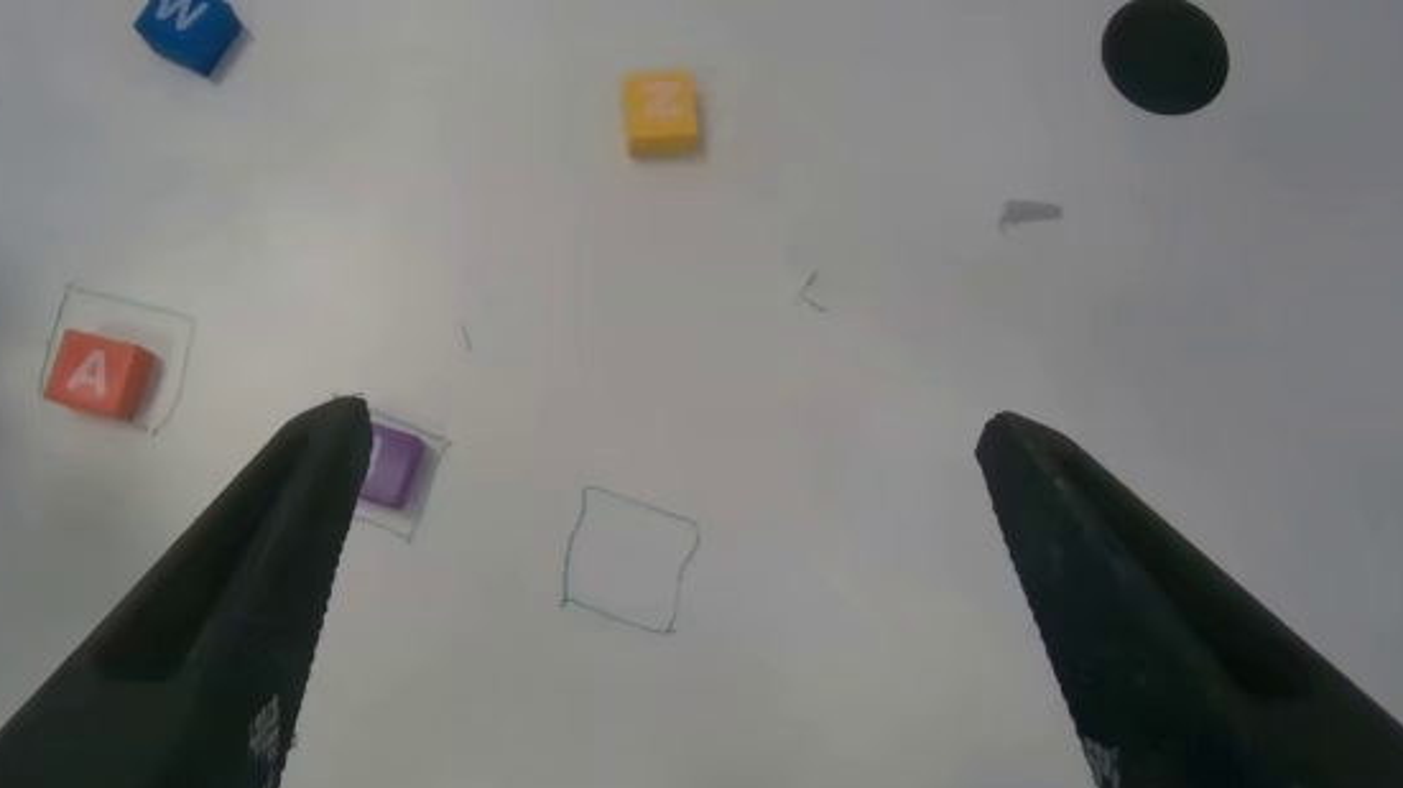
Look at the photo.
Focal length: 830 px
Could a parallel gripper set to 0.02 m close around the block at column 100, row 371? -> no
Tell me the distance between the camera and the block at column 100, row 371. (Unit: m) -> approx. 0.324 m
